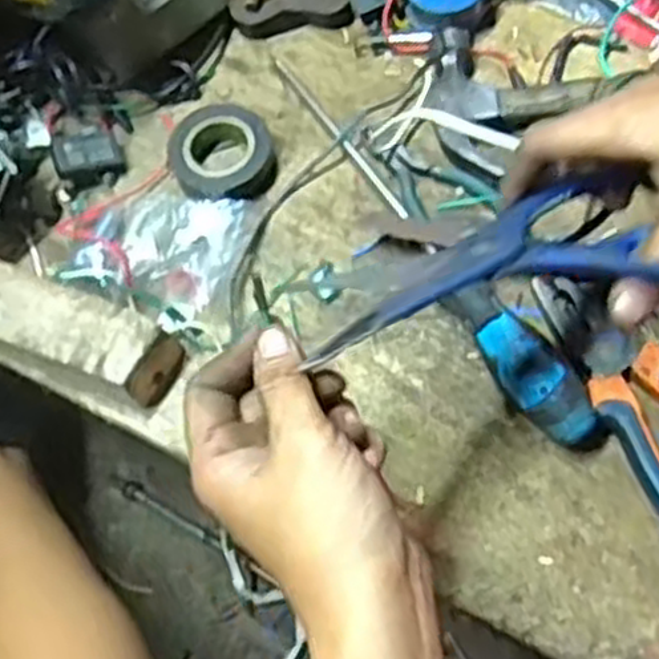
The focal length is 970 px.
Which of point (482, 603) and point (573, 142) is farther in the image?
point (482, 603)

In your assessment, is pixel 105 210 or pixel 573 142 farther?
pixel 105 210

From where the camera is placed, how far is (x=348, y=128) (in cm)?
57.4

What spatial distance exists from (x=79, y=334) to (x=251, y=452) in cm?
17.8

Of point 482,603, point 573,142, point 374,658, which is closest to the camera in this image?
point 374,658

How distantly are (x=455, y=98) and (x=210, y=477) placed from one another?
0.934 feet

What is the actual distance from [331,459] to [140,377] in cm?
19.6

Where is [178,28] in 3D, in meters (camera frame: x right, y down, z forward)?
(-0.095, -0.190, 0.605)

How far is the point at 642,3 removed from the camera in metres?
0.58

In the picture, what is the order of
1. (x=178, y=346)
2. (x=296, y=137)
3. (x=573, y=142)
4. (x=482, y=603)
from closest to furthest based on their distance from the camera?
(x=573, y=142) → (x=482, y=603) → (x=178, y=346) → (x=296, y=137)

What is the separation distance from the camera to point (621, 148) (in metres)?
0.38

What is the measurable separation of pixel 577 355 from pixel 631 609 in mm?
122

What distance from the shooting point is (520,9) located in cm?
60.1

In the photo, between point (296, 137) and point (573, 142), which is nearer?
point (573, 142)

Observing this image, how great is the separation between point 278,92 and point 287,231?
10.1 cm

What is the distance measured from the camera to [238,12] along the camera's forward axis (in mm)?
611

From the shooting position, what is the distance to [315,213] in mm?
567

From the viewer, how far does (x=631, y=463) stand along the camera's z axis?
0.47 m

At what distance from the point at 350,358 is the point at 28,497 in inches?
12.14

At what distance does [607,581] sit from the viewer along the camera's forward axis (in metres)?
0.46

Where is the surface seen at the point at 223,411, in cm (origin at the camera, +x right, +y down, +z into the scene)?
(-4.1, 3.1, 39.6)

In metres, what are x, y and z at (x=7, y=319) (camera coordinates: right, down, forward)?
(-0.166, -0.007, 0.523)

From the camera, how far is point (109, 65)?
602 mm
